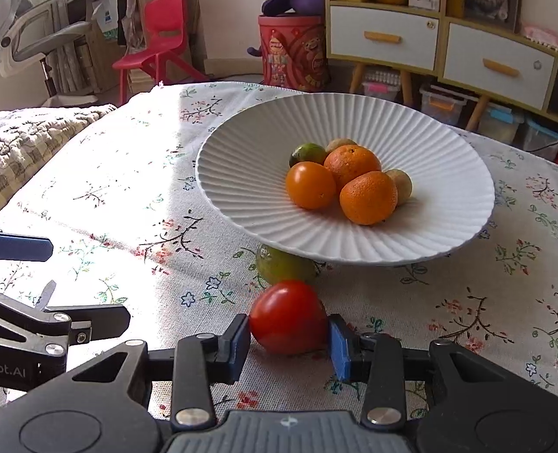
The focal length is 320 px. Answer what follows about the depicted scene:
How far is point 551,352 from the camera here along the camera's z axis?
134mm

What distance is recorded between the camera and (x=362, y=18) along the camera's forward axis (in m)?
0.878

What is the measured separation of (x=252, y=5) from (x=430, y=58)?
876 mm

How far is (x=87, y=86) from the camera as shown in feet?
5.470

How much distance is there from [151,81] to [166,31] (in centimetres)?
31.6

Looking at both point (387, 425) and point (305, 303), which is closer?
point (387, 425)

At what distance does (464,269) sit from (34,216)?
14.71 inches

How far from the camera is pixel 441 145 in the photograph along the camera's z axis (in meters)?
0.242

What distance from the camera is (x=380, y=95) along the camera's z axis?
42.16 inches

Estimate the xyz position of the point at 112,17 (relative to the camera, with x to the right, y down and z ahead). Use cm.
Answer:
(-93.4, -118.8, 136.3)

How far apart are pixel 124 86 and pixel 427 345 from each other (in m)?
1.561

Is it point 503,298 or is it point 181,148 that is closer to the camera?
point 503,298

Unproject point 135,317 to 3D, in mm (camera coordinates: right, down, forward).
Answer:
(-86, 53, 176)

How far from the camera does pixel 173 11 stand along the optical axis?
1117mm

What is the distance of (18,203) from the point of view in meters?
0.273

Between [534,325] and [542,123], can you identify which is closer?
[534,325]

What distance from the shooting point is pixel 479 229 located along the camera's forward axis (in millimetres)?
156
